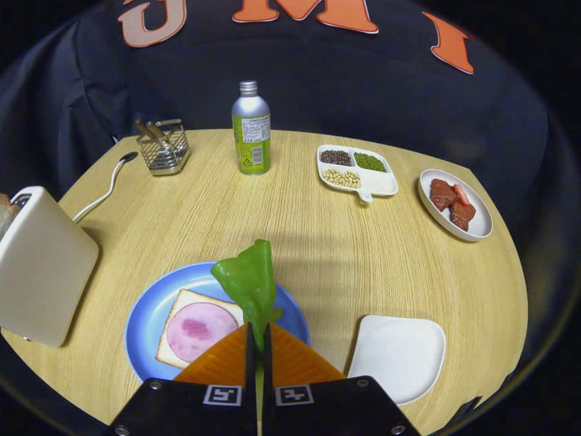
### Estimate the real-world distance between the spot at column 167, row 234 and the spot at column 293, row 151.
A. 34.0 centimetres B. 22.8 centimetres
A

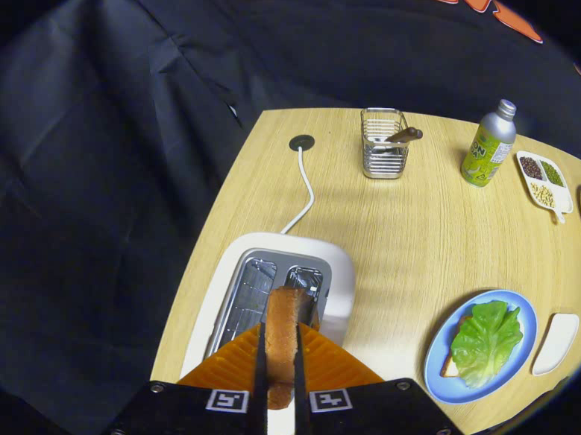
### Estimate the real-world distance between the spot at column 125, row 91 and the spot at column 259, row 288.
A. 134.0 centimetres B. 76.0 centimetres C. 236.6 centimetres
B

